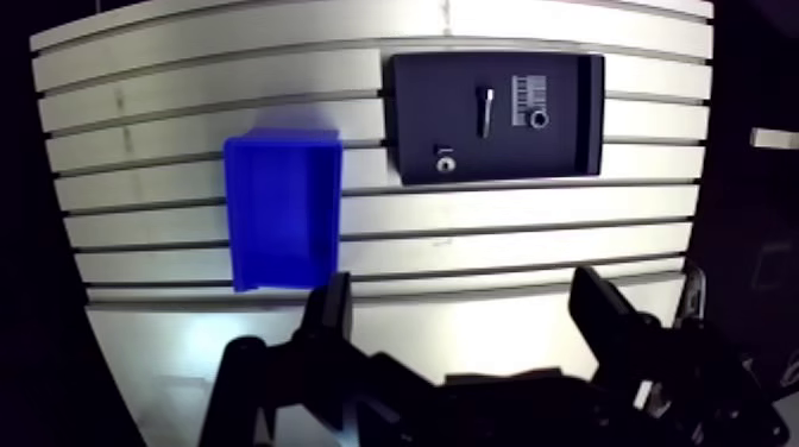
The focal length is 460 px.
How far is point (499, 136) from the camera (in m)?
0.440
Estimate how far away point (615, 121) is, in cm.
44.0
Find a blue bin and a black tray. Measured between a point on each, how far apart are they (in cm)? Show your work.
Blue bin: pixel (282, 208), depth ≈ 46.7 cm
Black tray: pixel (411, 118), depth ≈ 43.1 cm
Difference across the image ≈ 15.7 cm
Depth difference = 46.7 - 43.1 = 3.6 cm
Total distance = √(difference across the image² + depth difference²) = √(15.7² + 3.6²) = 16.1 cm
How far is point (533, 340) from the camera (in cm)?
53.6
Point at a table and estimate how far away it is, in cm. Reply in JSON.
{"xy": [535, 238], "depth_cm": 49.2}
